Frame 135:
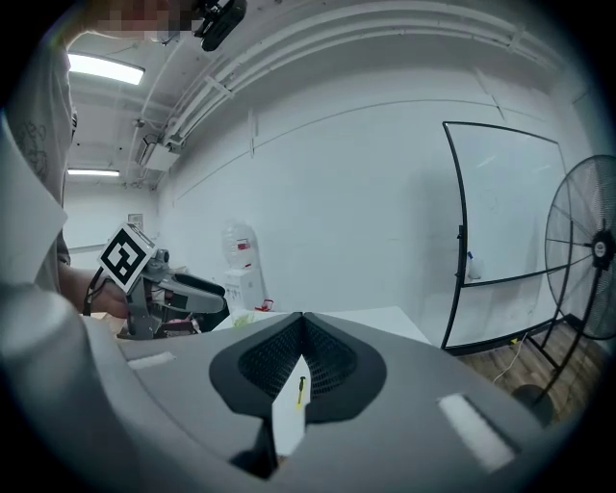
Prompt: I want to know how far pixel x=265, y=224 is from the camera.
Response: 1.390 m

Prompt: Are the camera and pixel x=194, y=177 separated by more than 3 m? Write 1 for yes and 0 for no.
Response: 0

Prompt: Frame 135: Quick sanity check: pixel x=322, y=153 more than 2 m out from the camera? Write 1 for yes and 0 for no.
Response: 0

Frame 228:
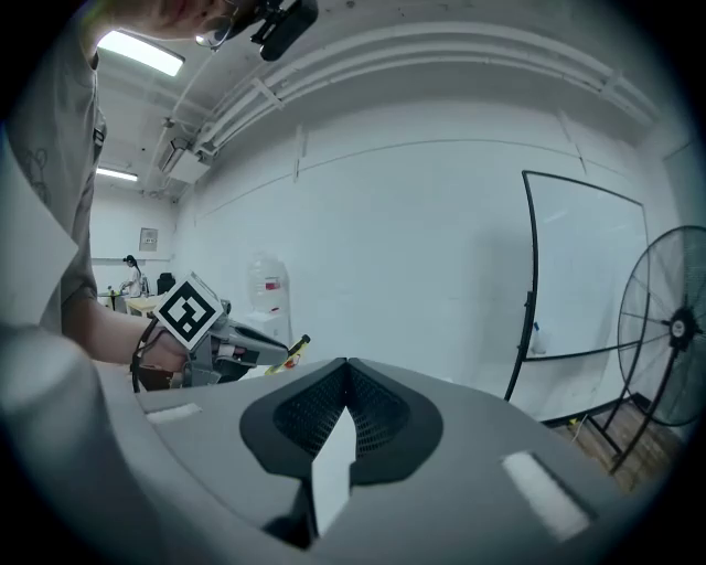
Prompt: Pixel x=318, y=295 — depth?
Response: 1.274 m

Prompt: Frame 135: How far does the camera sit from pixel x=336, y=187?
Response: 1.052 m

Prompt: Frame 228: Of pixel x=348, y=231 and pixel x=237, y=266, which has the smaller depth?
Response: pixel x=348, y=231

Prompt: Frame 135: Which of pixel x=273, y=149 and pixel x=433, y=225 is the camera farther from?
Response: pixel x=273, y=149

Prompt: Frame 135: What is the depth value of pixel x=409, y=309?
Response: 0.896 m

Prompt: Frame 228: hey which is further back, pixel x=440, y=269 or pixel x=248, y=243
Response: pixel x=248, y=243

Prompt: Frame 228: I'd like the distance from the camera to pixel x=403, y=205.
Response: 1.009 m

